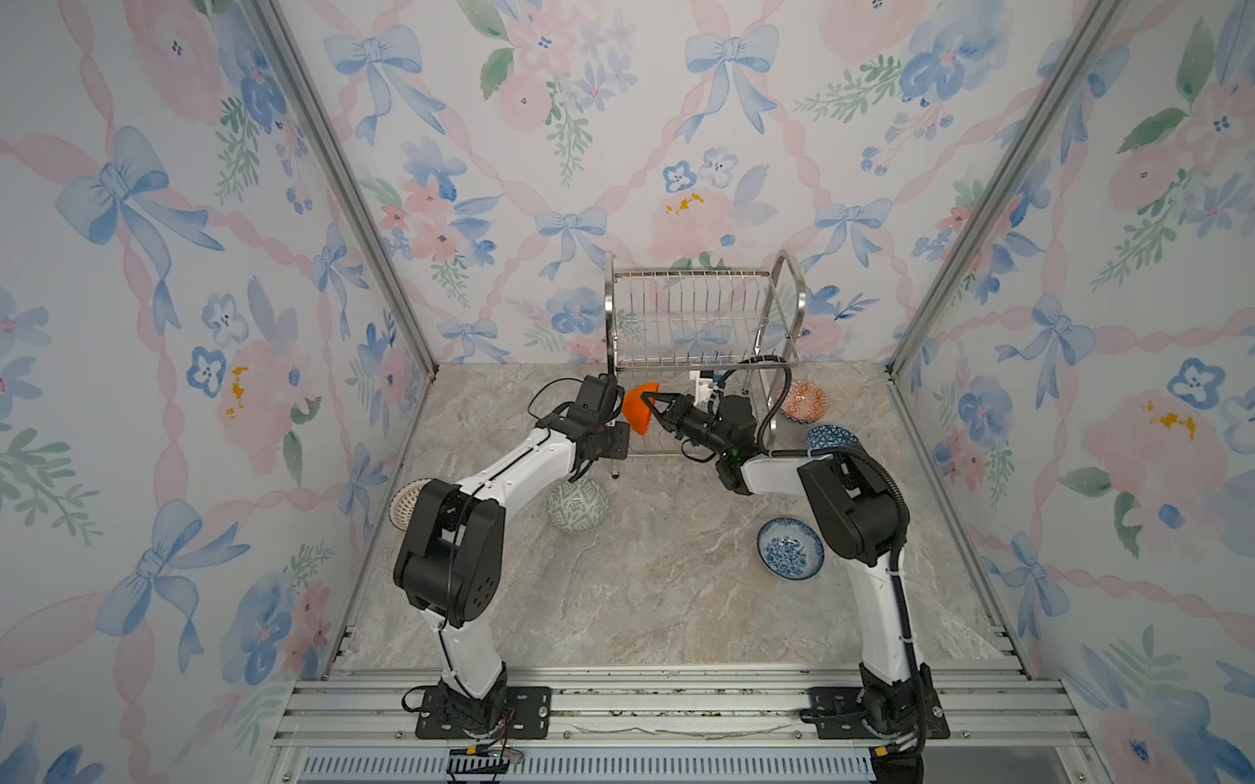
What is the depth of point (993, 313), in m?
0.932
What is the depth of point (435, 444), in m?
1.077
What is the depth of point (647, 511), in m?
0.979
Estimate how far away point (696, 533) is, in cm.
94.7
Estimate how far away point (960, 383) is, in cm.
102.5
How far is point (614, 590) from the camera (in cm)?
87.9
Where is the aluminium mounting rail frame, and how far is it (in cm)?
(602, 734), 74.3 cm
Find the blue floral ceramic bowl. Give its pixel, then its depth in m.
(789, 548), 0.915 m
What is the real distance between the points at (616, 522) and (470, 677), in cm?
40.9
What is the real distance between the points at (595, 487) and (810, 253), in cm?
65.8
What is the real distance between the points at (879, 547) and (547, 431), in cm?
45.0
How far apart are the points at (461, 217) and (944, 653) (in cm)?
117.1
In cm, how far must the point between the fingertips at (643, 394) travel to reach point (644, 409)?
3.2
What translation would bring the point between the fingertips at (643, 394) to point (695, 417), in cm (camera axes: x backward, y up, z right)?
6.2, -4.4, 9.3
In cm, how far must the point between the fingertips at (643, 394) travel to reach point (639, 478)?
18.9
